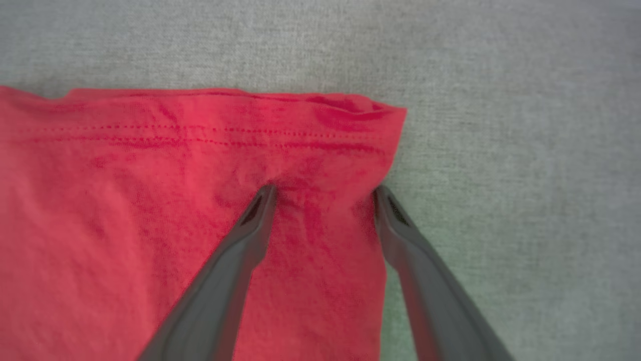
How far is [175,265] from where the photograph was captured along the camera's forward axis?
0.118m

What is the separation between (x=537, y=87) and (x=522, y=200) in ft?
0.179

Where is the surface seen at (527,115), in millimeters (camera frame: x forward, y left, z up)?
(112, -98, 30)

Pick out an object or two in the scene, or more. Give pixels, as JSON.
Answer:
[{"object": "stitched hem", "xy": [200, 131]}]

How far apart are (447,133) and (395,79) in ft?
0.116

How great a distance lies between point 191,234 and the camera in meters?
0.126

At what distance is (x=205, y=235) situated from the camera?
12.5 centimetres

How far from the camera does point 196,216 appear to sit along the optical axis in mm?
127

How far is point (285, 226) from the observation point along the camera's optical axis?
0.398 ft

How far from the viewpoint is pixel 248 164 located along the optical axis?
0.116 meters

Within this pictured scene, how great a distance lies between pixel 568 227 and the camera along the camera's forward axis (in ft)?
0.352

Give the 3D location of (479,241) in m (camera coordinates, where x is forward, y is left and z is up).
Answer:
(0.110, -0.073, -0.029)

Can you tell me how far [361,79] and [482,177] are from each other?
0.240 ft

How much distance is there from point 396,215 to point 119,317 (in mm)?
136

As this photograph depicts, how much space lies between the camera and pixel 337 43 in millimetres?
118
